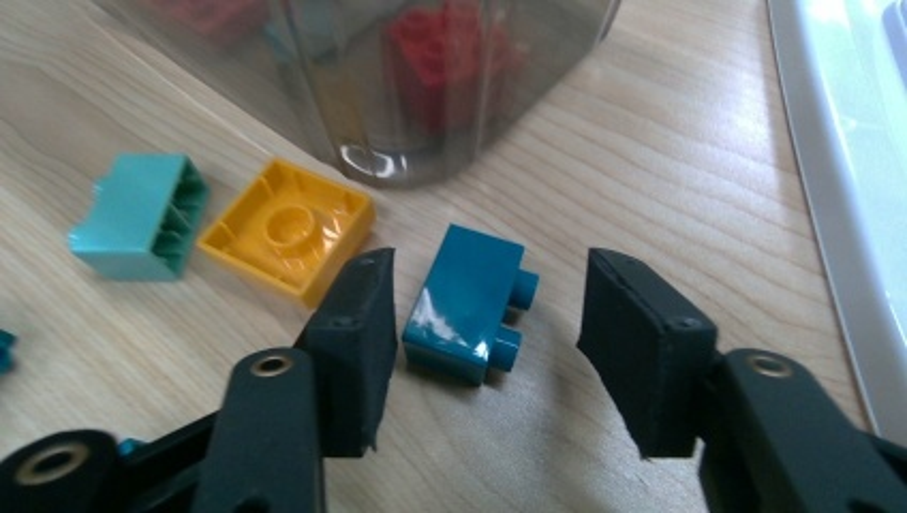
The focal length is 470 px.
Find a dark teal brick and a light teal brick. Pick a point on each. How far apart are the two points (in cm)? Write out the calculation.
Dark teal brick: at (465, 306), depth ≈ 10.2 cm
Light teal brick: at (137, 216), depth ≈ 11.5 cm
Offset across the image ≈ 8.4 cm
Depth offset = 11.5 − 10.2 = 1.3 cm
Straight-line distance = √(offset across the image² + depth offset²) = √(8.4² + 1.3²) = 8.5 cm
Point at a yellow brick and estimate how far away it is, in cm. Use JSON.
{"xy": [287, 227], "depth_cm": 12.2}
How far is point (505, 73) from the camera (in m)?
0.117
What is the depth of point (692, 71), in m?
0.166
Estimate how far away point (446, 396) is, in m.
0.108
